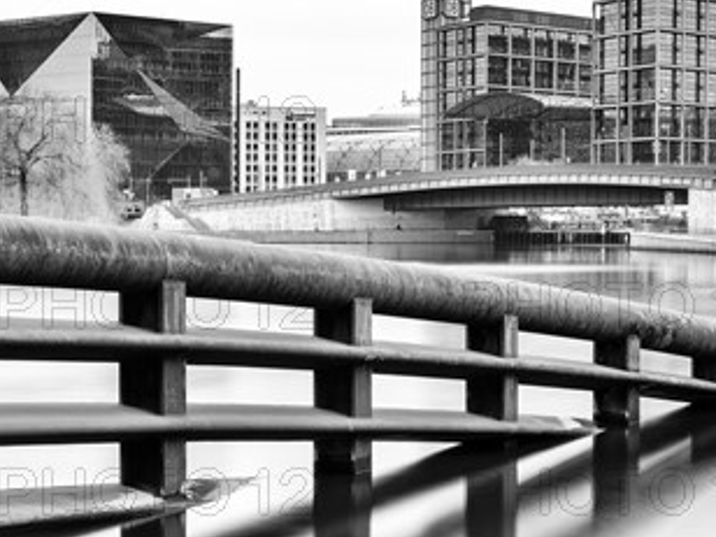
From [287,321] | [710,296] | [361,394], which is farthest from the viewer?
[710,296]

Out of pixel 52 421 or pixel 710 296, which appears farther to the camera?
pixel 710 296

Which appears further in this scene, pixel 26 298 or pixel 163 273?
pixel 26 298

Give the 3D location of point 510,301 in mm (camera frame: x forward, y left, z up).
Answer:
(9400, -804, -173)

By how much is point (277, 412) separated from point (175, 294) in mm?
1084

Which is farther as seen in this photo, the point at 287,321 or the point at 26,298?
the point at 26,298

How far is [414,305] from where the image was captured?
8.80 m

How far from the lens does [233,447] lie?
32.1ft

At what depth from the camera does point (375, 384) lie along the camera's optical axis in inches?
586

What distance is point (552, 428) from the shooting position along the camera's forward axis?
10.2m

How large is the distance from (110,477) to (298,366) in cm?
123

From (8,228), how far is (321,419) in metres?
2.23

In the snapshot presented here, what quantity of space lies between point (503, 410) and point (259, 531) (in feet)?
9.57

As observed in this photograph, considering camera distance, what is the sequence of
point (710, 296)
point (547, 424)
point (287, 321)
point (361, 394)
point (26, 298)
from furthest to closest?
point (710, 296)
point (26, 298)
point (287, 321)
point (547, 424)
point (361, 394)

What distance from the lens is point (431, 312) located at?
29.3 ft

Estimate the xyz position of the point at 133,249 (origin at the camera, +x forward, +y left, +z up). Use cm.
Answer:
(724, 93, 8)

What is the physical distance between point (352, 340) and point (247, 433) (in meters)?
0.84

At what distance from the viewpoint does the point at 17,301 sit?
101 ft

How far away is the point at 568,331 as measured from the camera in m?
10.2

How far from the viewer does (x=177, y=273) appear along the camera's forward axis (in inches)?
293

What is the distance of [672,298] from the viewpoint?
156 feet

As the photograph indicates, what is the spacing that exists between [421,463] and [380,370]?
0.78 m

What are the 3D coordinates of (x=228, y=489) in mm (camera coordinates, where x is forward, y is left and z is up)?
(8204, 603, -1034)
